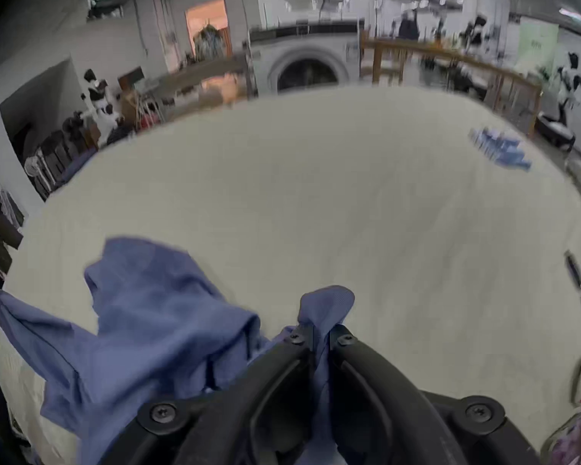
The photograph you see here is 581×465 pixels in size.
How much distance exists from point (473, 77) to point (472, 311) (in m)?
4.511

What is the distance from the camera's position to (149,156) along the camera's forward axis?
50.2 cm

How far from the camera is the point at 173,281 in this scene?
0.674ft

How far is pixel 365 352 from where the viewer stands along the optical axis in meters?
0.079

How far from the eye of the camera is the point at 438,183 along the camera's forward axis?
256 mm

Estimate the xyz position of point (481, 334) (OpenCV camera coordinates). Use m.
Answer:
(0.172, 0.097, 0.131)

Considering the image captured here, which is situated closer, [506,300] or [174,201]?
[506,300]

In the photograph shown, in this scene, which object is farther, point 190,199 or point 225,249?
point 190,199

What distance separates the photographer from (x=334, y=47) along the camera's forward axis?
2.821 feet

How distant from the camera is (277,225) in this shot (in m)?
0.258

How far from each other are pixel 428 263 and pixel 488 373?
0.129 meters

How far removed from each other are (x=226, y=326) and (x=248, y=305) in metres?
0.062

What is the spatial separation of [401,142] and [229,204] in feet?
1.026

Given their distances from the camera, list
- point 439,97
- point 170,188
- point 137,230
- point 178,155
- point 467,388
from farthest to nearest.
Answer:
point 439,97 → point 178,155 → point 170,188 → point 137,230 → point 467,388

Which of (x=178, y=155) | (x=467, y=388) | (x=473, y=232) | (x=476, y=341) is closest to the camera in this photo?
(x=467, y=388)

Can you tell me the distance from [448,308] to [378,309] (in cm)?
7.1

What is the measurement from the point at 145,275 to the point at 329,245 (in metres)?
0.197

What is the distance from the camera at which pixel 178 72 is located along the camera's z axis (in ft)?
3.344

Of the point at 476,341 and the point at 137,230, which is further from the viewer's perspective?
the point at 137,230

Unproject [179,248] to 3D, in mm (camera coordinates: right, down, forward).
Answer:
(-147, 21, 264)

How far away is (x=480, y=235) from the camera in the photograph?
19.3 cm

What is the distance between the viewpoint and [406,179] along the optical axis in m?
0.271

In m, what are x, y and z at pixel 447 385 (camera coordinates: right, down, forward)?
(0.124, 0.129, 0.117)
